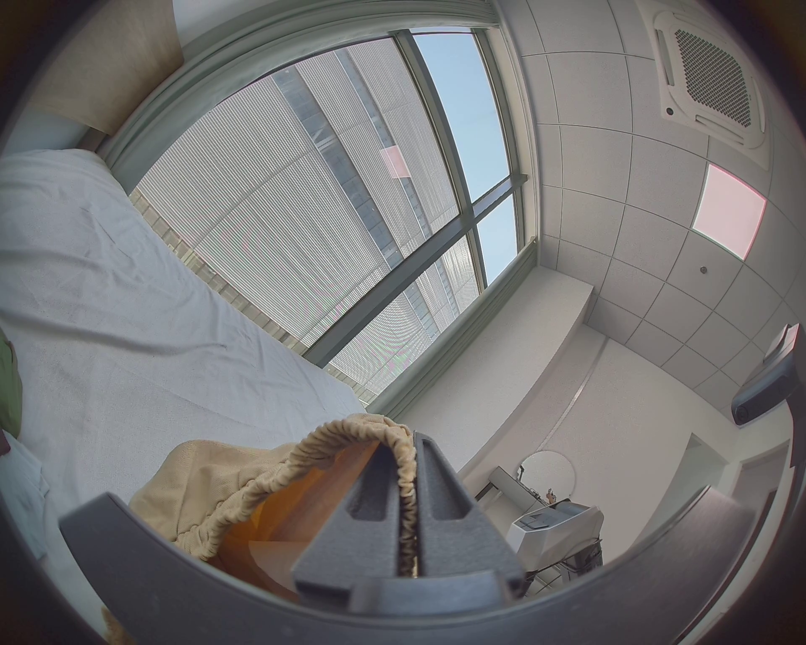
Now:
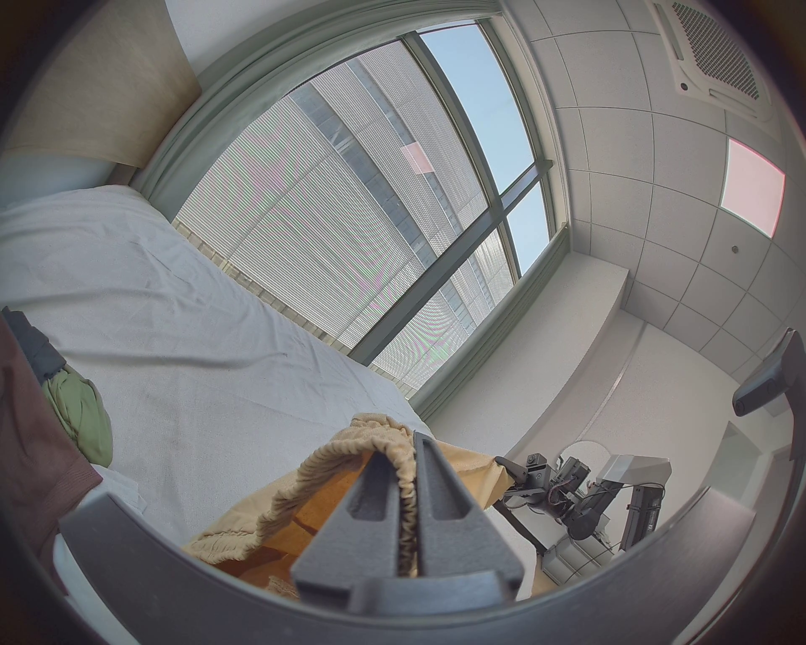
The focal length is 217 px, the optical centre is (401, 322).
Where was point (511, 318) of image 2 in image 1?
[476, 328]
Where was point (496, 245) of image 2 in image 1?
[466, 256]
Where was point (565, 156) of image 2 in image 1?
[541, 171]
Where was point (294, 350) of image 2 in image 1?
[238, 343]
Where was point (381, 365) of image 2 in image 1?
[343, 370]
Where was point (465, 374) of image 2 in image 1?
[426, 382]
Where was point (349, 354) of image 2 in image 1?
[304, 354]
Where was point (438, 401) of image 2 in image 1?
[398, 409]
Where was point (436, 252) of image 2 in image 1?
[404, 256]
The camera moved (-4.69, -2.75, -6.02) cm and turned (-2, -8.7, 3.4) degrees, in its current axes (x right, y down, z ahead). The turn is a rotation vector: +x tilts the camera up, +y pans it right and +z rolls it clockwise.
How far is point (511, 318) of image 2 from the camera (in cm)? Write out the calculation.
In image 1: (476, 328)
Lens distortion: small
With the camera's turn undone = (476, 328) rotated by (2, 8.7, -3.4) degrees = (515, 315)
Shift in x = 515 - 511 = 4 px, too small to triangulate
Depth ≈ 209.9 cm
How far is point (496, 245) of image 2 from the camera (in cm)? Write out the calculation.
In image 1: (466, 256)
Lens distortion: too large to triangulate
Depth ≈ 184.6 cm
